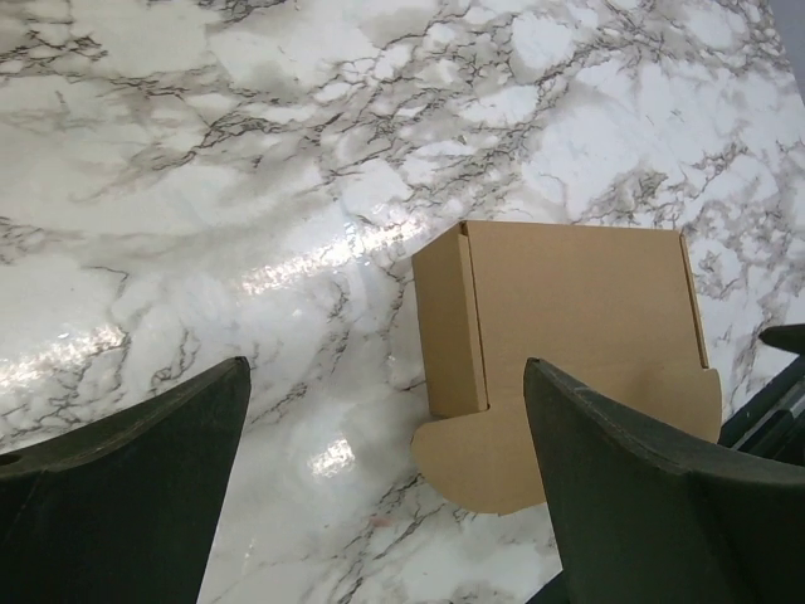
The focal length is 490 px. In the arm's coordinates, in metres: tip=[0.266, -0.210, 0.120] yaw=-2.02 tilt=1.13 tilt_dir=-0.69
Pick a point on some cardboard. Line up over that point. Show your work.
Cardboard: at (596, 301)
Where the gripper would land: (293, 383)
Offset right in the image: about 0.155 m
Offset up in the image: about 0.046 m
Image right, in the arm's axes = (cos(yaw), sin(yaw)) = (cos(-2.02), sin(-2.02)) = (-0.434, -0.901)
Image up, in the arm's axes = (-sin(yaw), cos(yaw)) = (0.901, -0.434)
Move = offset right * image right + offset up * image up = 0.155 * (-0.434, -0.901) + 0.046 * (0.901, -0.434) = (-0.026, -0.160) m
Goal = tip + move = (0.266, -0.210) + (-0.026, -0.160) = (0.240, -0.370) m
Length of the move = sqrt((-0.026)^2 + (-0.160)^2) = 0.162 m
Lined up before moving (within 0.02 m)? 0.162 >= 0.02, so no
